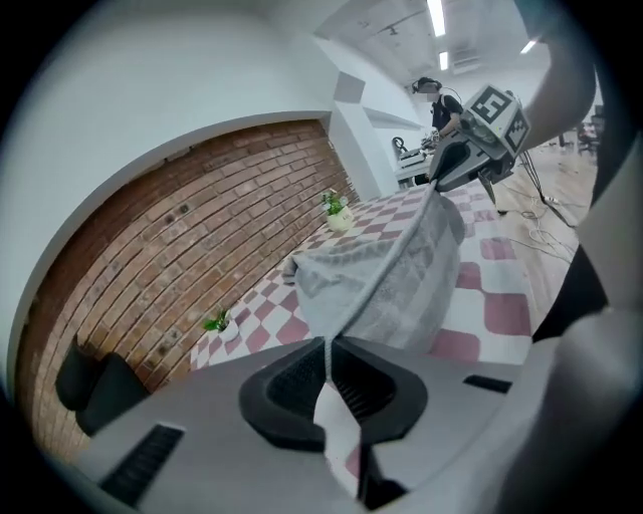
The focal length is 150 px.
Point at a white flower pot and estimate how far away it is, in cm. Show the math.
Location: (340, 222)
Endpoints: (330, 226), (352, 214)
Size in pixels = √((352 − 330)² + (226 − 214)²) = 25 px
True size ≈ 11.6 cm
Distance from the camera = focal length × true size ÷ size in pixels = 150 × 11.6 ÷ 25 = 69.6 cm
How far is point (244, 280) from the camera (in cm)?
63.1
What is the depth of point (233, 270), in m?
0.60
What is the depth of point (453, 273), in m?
0.19
